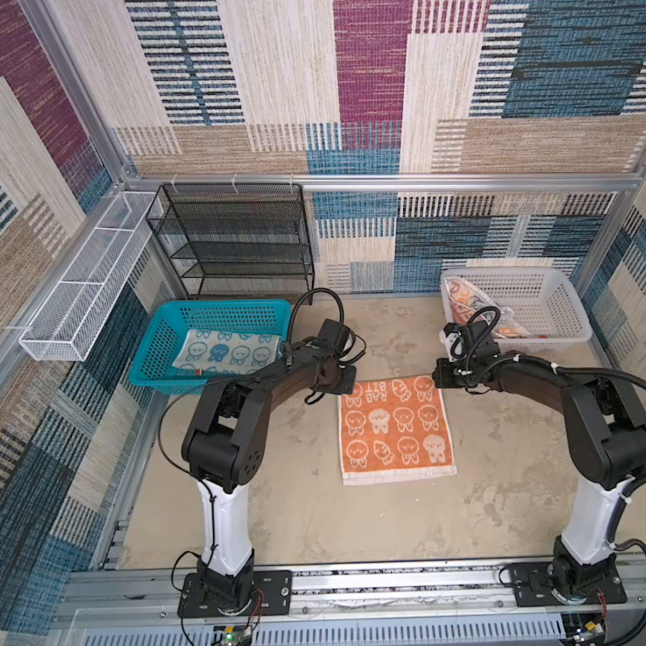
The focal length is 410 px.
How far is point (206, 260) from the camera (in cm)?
115.4
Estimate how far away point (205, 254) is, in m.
1.132
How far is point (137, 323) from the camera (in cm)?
101.6
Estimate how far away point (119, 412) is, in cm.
93.5
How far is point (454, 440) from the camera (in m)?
0.927
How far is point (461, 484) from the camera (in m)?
0.877
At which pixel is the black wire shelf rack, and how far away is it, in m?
(223, 241), 1.115 m
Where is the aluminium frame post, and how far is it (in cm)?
(586, 280), 120.3 cm
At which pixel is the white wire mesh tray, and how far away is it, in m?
(105, 259), 0.830 m
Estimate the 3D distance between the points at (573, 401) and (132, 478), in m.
0.942
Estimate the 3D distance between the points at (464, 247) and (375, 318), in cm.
32.2
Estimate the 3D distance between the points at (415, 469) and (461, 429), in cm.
14.8
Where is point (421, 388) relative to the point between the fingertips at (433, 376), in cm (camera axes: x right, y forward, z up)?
-2.9, 0.0, -3.0
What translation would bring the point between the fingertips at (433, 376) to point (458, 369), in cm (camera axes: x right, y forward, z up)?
3.1, -13.1, 2.7
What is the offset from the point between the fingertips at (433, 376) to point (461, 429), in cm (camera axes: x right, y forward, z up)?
5.5, -5.5, -11.9
